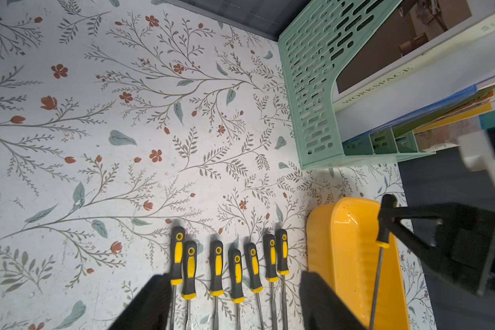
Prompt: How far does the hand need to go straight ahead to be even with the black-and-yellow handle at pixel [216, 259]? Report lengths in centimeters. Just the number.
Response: 13.8

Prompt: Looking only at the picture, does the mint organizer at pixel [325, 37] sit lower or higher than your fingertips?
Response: higher

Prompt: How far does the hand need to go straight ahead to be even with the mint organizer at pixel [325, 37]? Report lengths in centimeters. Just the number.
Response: 33.6

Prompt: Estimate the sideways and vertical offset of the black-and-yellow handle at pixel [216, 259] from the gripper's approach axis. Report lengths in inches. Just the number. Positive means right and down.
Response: (-0.8, 5.9)

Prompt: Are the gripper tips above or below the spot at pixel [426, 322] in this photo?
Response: above

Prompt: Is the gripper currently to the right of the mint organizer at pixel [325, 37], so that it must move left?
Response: nope

